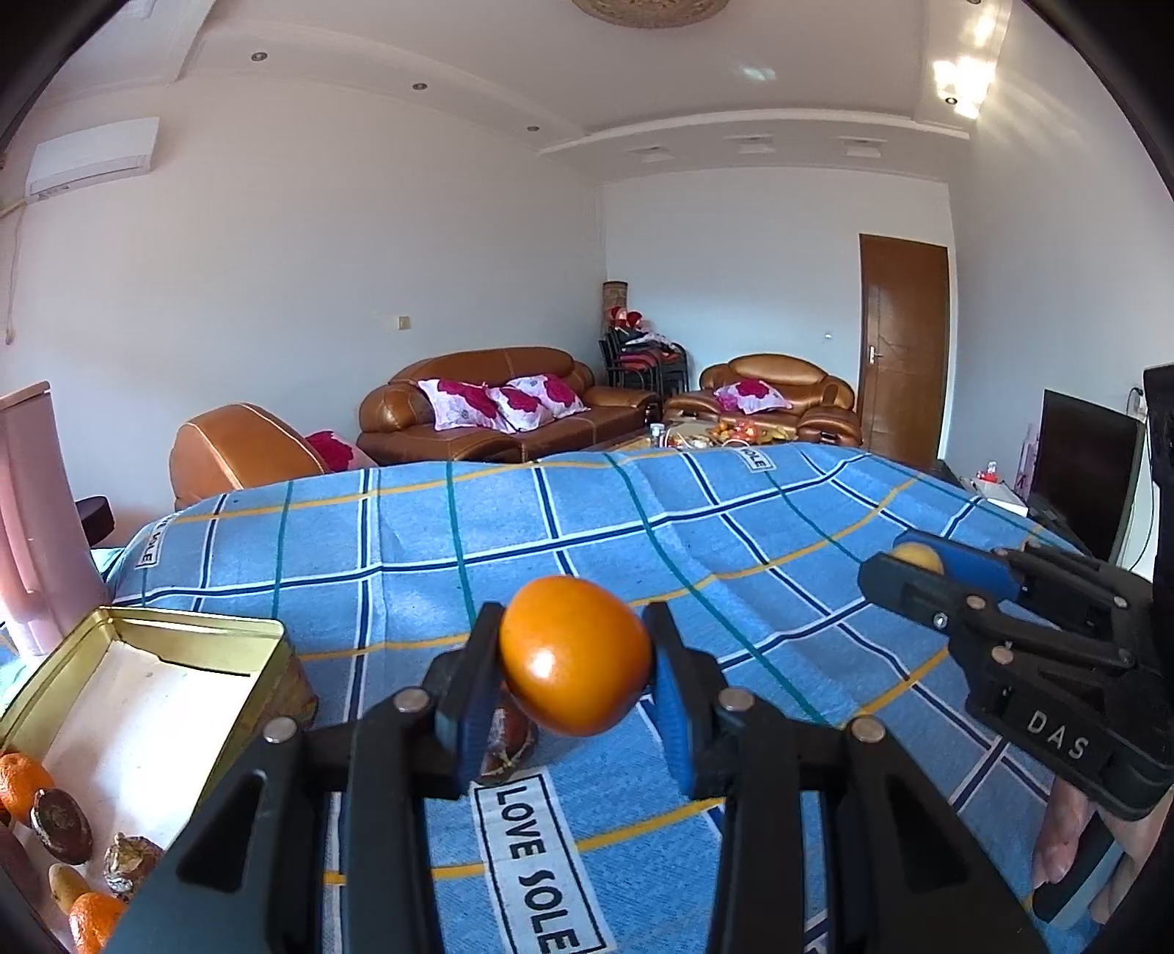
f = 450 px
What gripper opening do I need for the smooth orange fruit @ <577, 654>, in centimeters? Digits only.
3.6

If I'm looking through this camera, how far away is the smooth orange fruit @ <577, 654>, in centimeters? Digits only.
9.0

